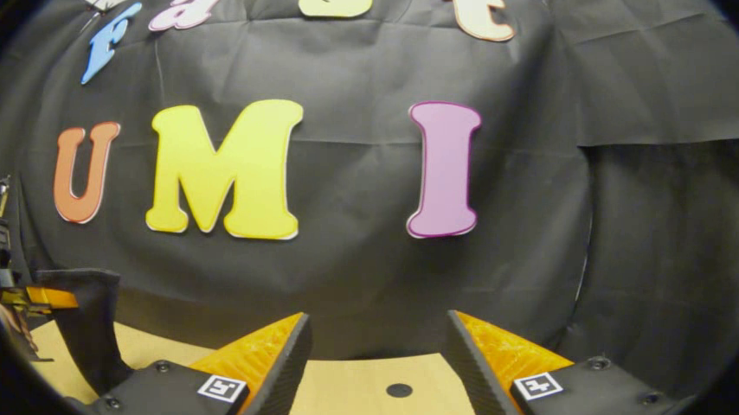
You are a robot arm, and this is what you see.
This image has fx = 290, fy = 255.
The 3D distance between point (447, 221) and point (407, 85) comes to 338 millimetres.
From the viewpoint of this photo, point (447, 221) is 565 millimetres away.
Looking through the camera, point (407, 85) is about 555 millimetres away.
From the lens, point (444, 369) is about 571 millimetres away.
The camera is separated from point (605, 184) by 545 millimetres.
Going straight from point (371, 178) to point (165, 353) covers 717 millimetres.
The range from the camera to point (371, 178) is 542 millimetres.
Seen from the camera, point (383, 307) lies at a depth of 581 millimetres.
